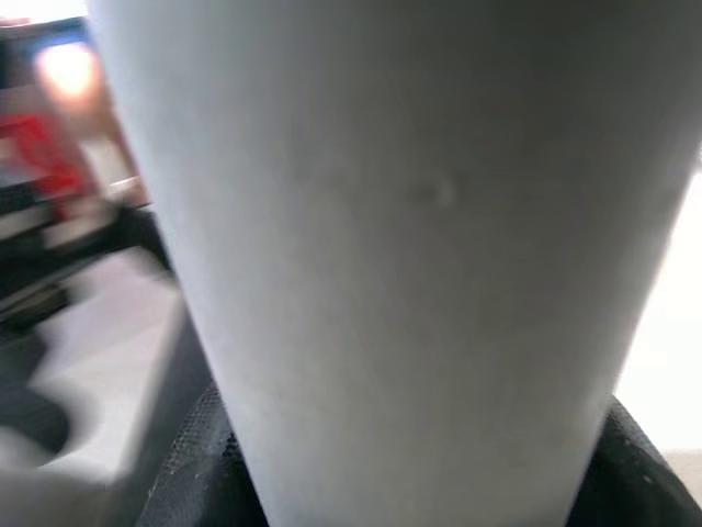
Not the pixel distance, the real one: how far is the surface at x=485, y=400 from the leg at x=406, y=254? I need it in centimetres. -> 2.0
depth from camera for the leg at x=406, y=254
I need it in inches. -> 1.6
